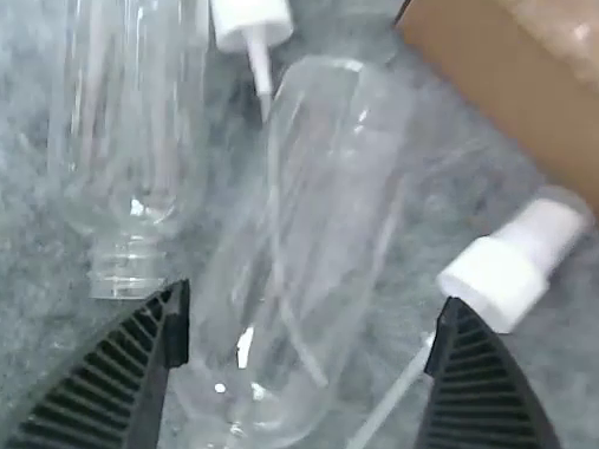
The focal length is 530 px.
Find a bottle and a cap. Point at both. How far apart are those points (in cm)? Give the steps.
Bottle: pixel (128, 122), depth ~ 18.5 cm
Cap: pixel (500, 275), depth ~ 16.8 cm
Offset across the image ~ 13.1 cm
Depth offset = 18.5 - 16.8 = 1.7 cm
Distance = sqrt(offset across the image**2 + depth offset**2) = sqrt(13.1**2 + 1.7**2) = 13.2 cm
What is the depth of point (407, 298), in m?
0.18
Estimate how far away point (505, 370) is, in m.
0.10
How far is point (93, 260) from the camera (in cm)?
17.7
